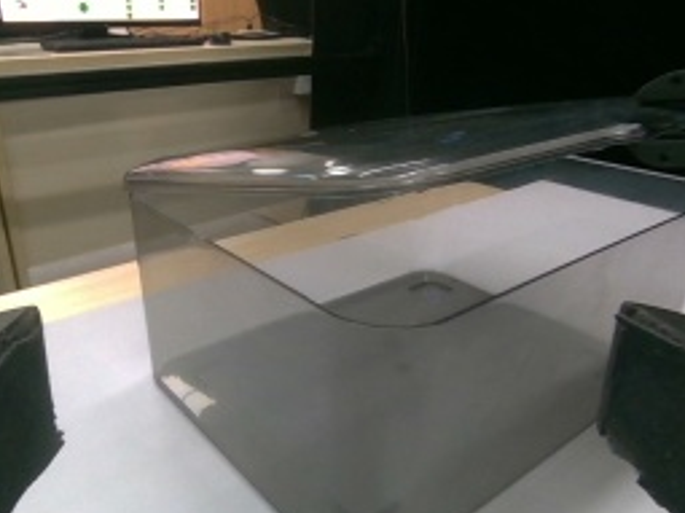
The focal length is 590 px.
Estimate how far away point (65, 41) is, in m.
1.552
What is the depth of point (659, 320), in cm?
8.4
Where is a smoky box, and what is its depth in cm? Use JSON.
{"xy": [393, 423], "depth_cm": 16.7}
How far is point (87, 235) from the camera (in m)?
1.539
